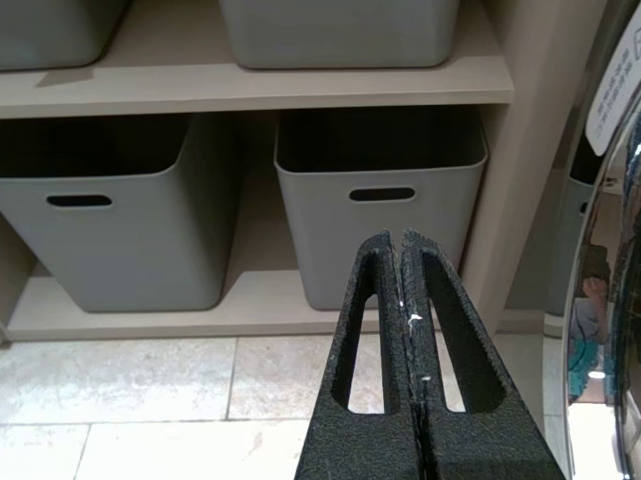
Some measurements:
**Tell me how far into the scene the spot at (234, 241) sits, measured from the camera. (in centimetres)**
98.1cm

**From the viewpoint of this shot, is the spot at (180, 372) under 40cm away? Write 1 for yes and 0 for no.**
0

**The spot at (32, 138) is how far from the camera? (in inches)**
30.7in

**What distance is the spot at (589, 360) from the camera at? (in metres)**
0.343m

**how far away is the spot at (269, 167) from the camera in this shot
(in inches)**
43.3in

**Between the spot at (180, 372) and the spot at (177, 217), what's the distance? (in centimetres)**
28.2cm

